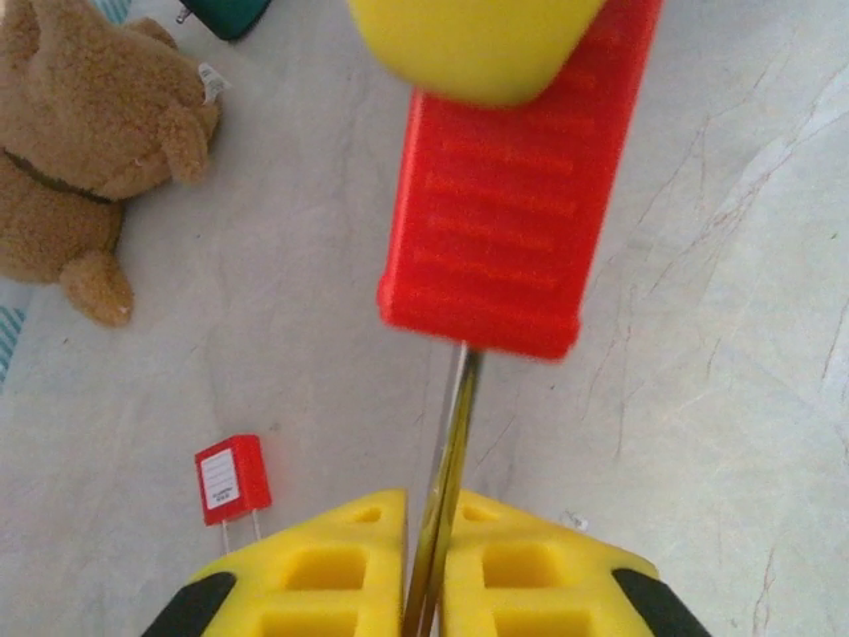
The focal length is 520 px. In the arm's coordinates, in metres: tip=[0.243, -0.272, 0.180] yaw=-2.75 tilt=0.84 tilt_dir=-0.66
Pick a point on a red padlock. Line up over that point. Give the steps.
Red padlock: at (498, 199)
Going straight down, the gripper lands at: (597, 476)
Error right in the picture ≈ 0.032 m (as if seen from straight overhead; perspective puts the point's pixel left of the landing spot)
Error up in the picture ≈ 0.035 m
Picture right, in the arm's axes = (cos(yaw), sin(yaw)) = (cos(-2.75), sin(-2.75)) = (-0.924, -0.382)
Picture up, in the arm's axes = (-sin(yaw), cos(yaw)) = (0.382, -0.924)
Move = error right × picture right + error up × picture up = 0.032 × (-0.924, -0.382) + 0.035 × (0.382, -0.924) = (-0.016, -0.045) m
New position = tip + move = (0.243, -0.272) + (-0.016, -0.045) = (0.227, -0.317) m
Distance to move = √((-0.016)² + (-0.045)²) = 0.048 m
Already lined up (within 0.02 m)? 0.048 ≥ 0.02, so no
